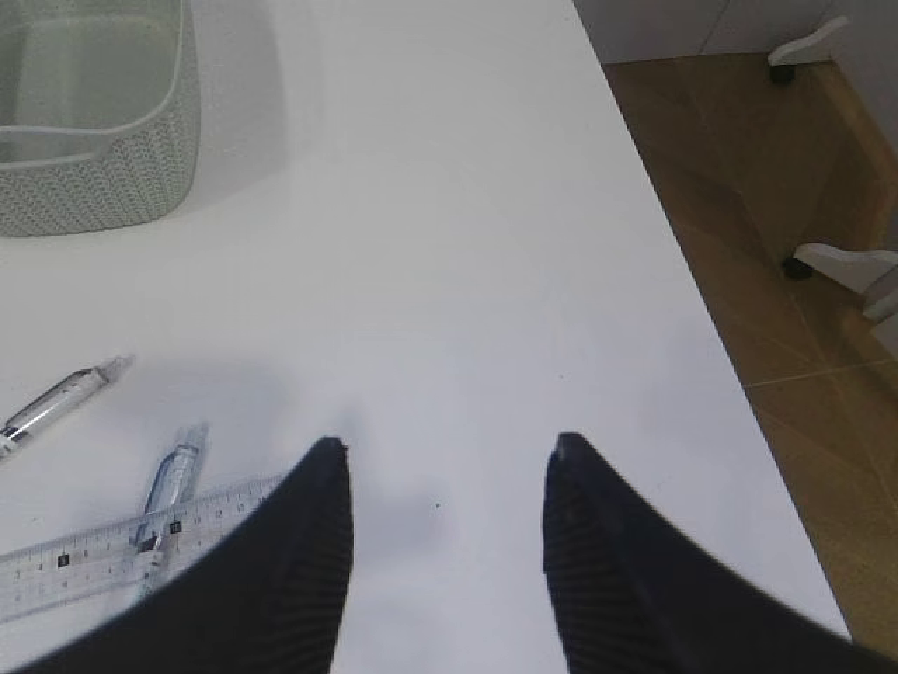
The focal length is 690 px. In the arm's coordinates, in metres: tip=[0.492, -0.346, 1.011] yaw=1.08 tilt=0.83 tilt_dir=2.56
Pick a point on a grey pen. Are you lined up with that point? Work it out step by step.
Grey pen: pixel (54, 403)
Where the gripper would land, going straight down: (389, 551)
Error right in the image: about -0.167 m
Error up in the image: about 0.071 m
Image right, in the arm's axes = (cos(yaw), sin(yaw)) = (cos(1.08), sin(1.08)) = (0.471, 0.882)
Image up, in the arm's axes = (-sin(yaw), cos(yaw)) = (-0.882, 0.471)
Move = error right * image right + error up * image up = -0.167 * (0.471, 0.882) + 0.071 * (-0.882, 0.471) = (-0.141, -0.114) m
New position = tip + move = (0.492, -0.346) + (-0.141, -0.114) = (0.351, -0.460) m
Distance to move = sqrt((-0.141)^2 + (-0.114)^2) = 0.181 m
Lined up (within 0.02 m)? 0.181 >= 0.02, so no
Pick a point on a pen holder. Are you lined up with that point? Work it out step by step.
Pen holder: pixel (98, 73)
Where the gripper would land, going straight down: (389, 551)
Error right in the image: about -0.194 m
Error up in the image: about 0.299 m
Image right, in the arm's axes = (cos(yaw), sin(yaw)) = (cos(1.08), sin(1.08)) = (0.471, 0.882)
Image up, in the arm's axes = (-sin(yaw), cos(yaw)) = (-0.882, 0.471)
Move = error right * image right + error up * image up = -0.194 * (0.471, 0.882) + 0.299 * (-0.882, 0.471) = (-0.355, -0.030) m
New position = tip + move = (0.492, -0.346) + (-0.355, -0.030) = (0.137, -0.376) m
Distance to move = sqrt((-0.355)^2 + (-0.030)^2) = 0.356 m
Lined up (within 0.02 m)? 0.356 >= 0.02, so no
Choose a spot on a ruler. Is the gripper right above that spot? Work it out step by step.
Ruler: pixel (61, 572)
Where the gripper would land, going straight down: (389, 551)
Error right in the image: about -0.147 m
Error up in the image: about -0.008 m
Image right, in the arm's axes = (cos(yaw), sin(yaw)) = (cos(1.08), sin(1.08)) = (0.471, 0.882)
Image up, in the arm's axes = (-sin(yaw), cos(yaw)) = (-0.882, 0.471)
Move = error right * image right + error up * image up = -0.147 * (0.471, 0.882) + (-0.008) * (-0.882, 0.471) = (-0.062, -0.133) m
New position = tip + move = (0.492, -0.346) + (-0.062, -0.133) = (0.430, -0.479) m
Distance to move = sqrt((-0.062)^2 + (-0.133)^2) = 0.147 m
Lined up (within 0.02 m)? 0.147 >= 0.02, so no
